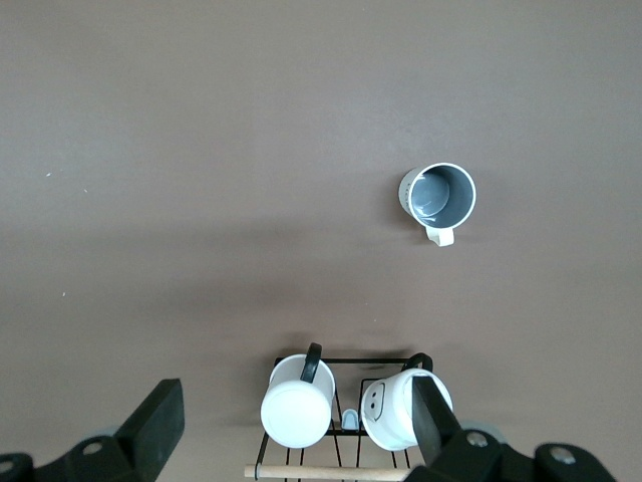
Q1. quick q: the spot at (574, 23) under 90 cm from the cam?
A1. Yes

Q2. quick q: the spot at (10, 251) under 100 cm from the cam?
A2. Yes

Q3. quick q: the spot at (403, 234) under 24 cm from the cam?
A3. No

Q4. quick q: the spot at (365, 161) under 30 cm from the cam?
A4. No

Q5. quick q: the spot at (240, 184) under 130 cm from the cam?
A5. Yes

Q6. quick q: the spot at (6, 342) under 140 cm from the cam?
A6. Yes

